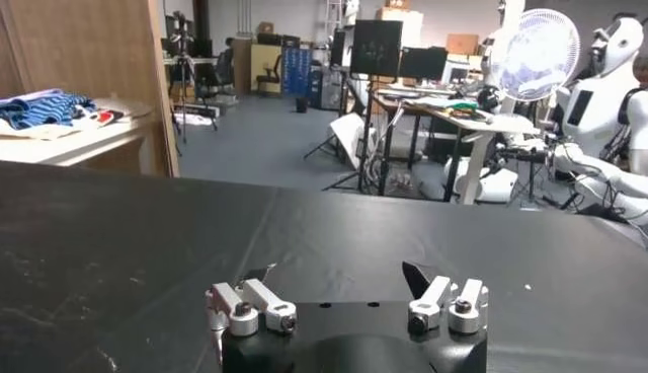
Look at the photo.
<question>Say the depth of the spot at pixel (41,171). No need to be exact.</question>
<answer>roughly 61 cm</answer>
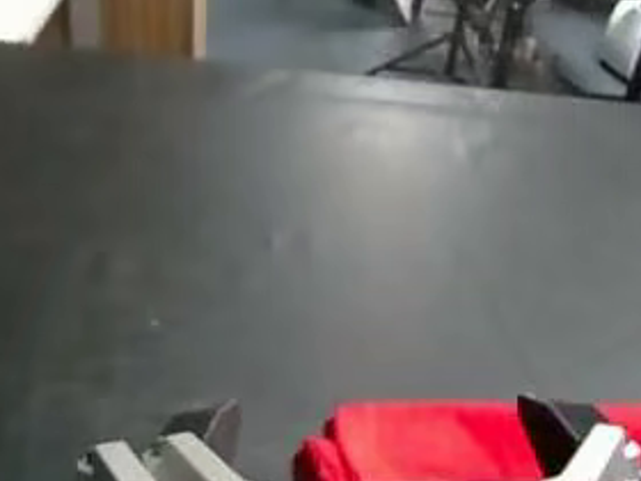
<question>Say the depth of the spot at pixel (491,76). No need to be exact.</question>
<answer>roughly 243 cm</answer>
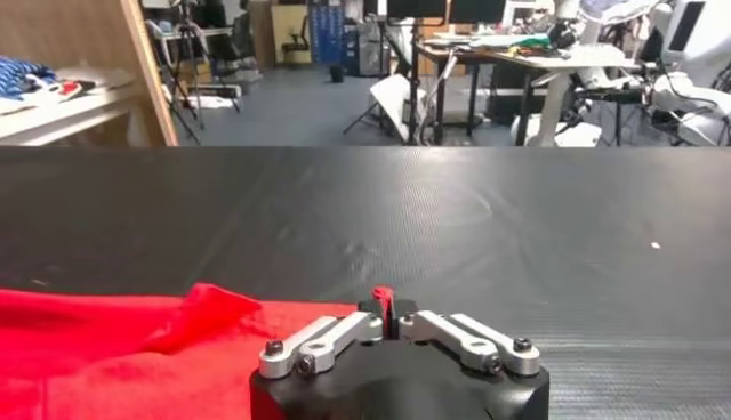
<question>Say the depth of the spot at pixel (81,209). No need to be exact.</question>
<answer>roughly 37 cm</answer>
